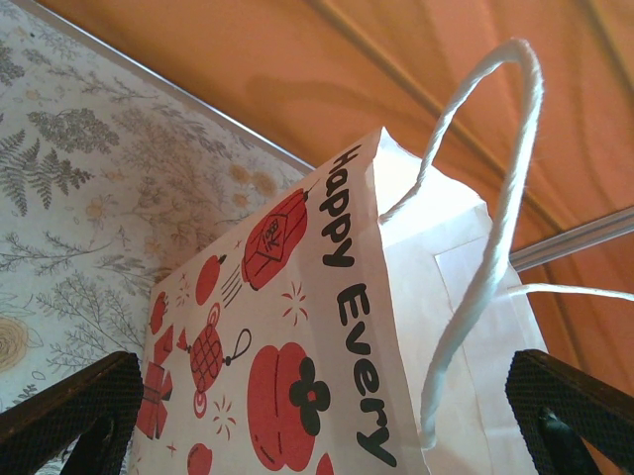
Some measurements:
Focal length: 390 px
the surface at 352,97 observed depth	21.2 inches
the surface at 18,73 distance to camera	13.7 inches
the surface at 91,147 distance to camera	14.5 inches
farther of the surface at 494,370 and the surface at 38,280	the surface at 38,280
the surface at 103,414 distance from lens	3.2 inches
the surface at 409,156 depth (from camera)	7.9 inches
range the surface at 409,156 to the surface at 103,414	6.8 inches
